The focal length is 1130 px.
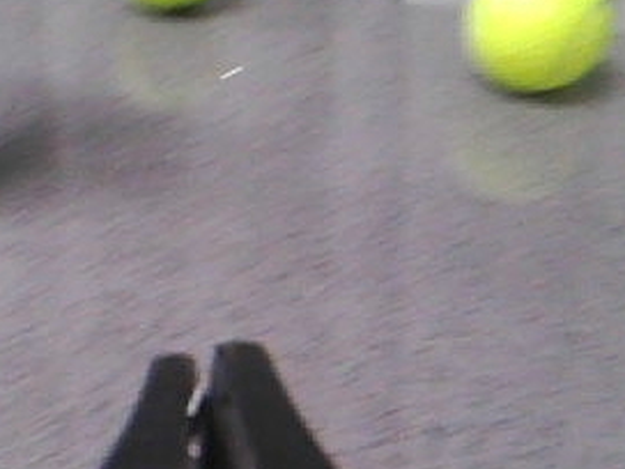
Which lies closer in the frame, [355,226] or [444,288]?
[444,288]

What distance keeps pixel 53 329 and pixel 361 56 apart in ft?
0.889

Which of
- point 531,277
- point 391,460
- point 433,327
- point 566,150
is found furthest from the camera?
point 566,150

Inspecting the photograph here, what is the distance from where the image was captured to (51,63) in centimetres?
58.2

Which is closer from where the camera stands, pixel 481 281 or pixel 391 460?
pixel 391 460

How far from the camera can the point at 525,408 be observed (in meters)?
0.381

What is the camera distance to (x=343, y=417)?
37.2cm

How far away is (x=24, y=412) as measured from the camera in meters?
0.363

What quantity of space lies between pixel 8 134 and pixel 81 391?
0.185m

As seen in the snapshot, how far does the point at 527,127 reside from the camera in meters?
0.547

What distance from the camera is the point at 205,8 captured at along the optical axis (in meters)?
0.651

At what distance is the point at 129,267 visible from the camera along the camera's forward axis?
43.2 centimetres

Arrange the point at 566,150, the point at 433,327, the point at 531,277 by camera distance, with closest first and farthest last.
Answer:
the point at 433,327 < the point at 531,277 < the point at 566,150

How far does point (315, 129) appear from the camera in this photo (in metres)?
0.535

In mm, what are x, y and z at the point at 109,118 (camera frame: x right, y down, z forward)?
(-97, -55, 534)

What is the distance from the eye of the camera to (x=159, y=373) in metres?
0.105

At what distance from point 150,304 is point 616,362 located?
6.42 inches

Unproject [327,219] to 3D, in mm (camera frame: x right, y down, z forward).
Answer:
(6, -6, 470)

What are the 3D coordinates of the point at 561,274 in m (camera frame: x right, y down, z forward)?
(0.094, 0.015, 0.446)

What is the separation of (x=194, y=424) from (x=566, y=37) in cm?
47.6

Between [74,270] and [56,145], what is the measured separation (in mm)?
101

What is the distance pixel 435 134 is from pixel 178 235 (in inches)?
5.80

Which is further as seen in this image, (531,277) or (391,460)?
(531,277)
